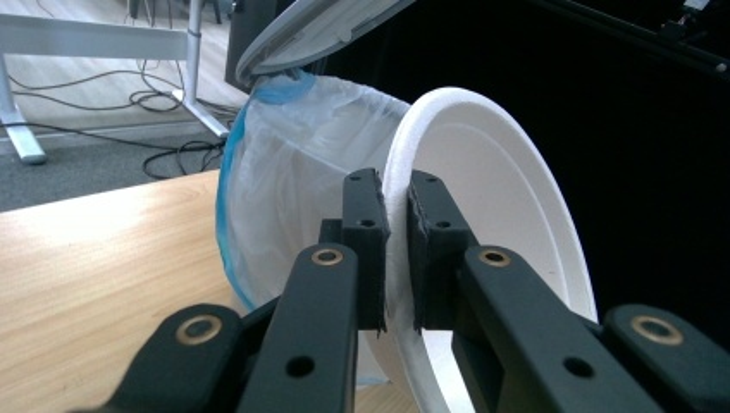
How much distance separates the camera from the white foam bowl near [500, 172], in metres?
0.209
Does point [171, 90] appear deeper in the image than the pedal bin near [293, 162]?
Yes
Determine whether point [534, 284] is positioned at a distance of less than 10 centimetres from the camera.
Yes
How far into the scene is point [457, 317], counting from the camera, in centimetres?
8.5
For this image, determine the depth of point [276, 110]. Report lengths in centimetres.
28.1
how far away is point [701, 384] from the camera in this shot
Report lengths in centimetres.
4.9
